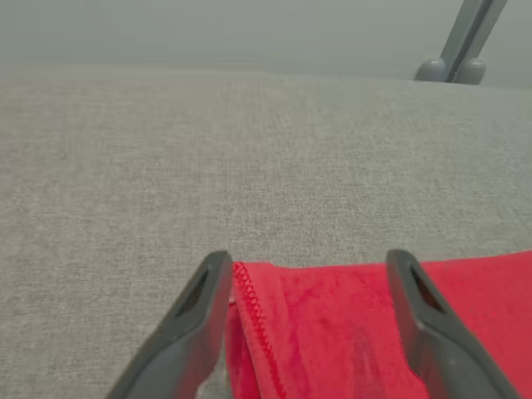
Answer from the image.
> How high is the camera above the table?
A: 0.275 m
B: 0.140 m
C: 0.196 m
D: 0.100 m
B
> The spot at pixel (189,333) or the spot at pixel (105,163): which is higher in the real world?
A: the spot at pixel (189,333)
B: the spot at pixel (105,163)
A
